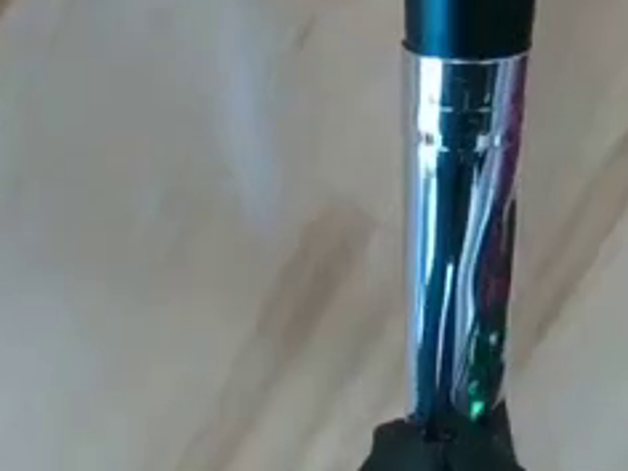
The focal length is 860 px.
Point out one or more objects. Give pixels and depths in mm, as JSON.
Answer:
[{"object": "brush", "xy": [461, 131], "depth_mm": 84}]

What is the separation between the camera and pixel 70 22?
0.100m

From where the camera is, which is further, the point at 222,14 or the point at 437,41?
the point at 222,14

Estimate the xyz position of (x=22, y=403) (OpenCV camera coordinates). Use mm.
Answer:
(-38, 22, 113)

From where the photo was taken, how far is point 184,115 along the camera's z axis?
0.356 ft

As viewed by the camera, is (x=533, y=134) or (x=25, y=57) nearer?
(x=25, y=57)

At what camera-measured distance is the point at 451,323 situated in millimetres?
93

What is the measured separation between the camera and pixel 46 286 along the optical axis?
10.9 cm

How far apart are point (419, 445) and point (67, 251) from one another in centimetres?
4.9

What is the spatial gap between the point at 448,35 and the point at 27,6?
0.155ft

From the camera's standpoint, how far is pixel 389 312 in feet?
0.426

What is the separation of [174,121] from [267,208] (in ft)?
0.056

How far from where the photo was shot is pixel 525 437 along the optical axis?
0.491 feet

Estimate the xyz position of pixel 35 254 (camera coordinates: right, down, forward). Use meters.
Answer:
(-0.034, 0.003, 0.107)

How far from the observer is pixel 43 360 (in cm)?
11.2

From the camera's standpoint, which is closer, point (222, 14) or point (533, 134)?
point (222, 14)

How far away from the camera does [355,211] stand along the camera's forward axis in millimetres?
122

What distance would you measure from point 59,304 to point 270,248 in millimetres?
28
